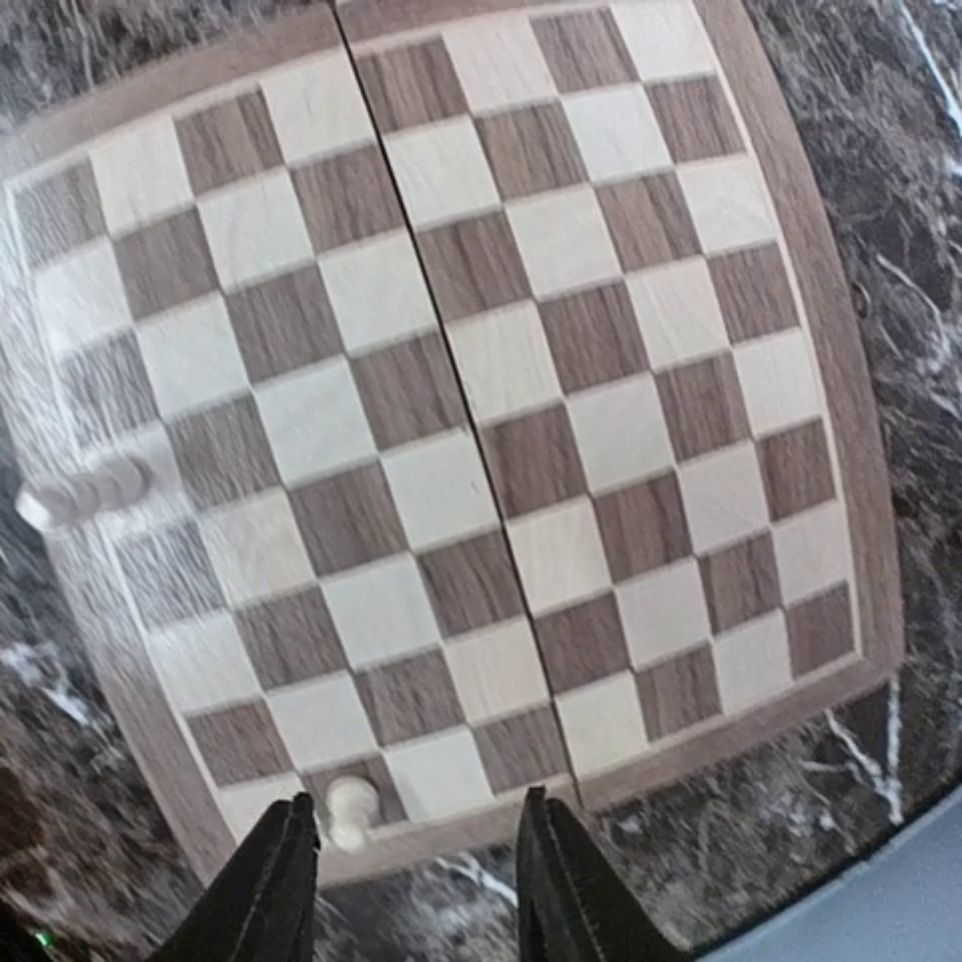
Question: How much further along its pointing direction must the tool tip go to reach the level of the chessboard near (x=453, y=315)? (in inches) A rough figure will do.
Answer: 5 inches.

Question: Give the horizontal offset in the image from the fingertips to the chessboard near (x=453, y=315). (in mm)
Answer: 11 millimetres right.

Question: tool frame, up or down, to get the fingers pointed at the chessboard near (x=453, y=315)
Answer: Up.

